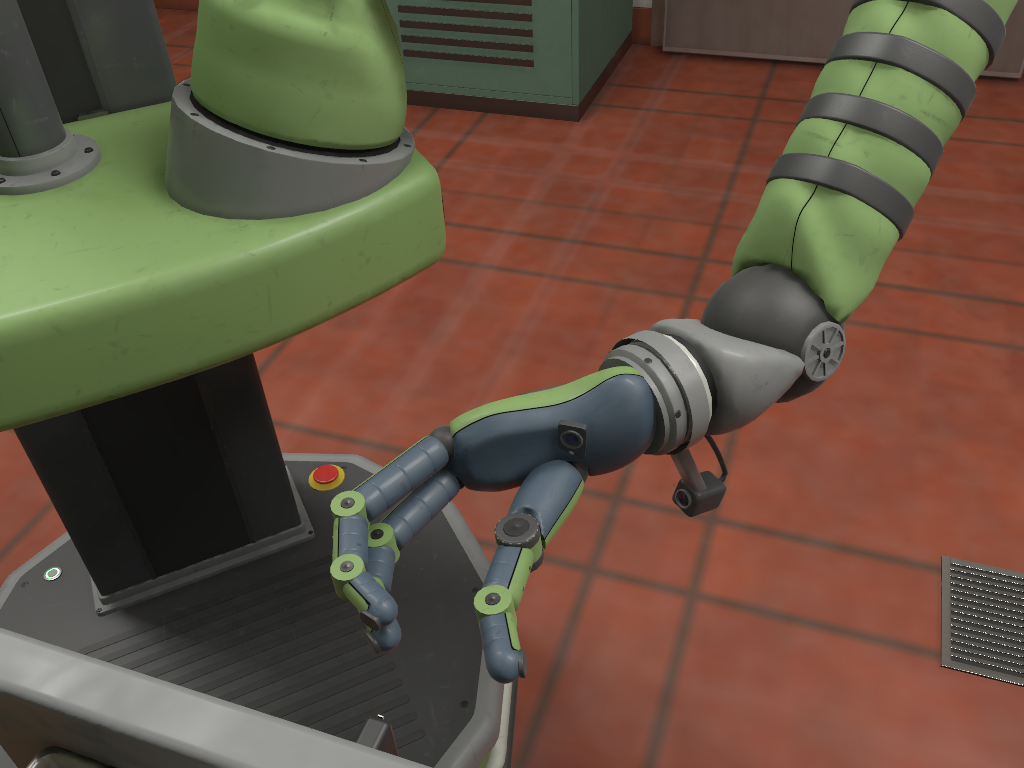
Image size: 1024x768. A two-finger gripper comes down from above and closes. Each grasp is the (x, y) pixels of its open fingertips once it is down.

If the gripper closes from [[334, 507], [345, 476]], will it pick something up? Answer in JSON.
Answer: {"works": false, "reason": "slips"}

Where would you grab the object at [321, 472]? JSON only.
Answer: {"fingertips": [[300, 482], [351, 474]]}

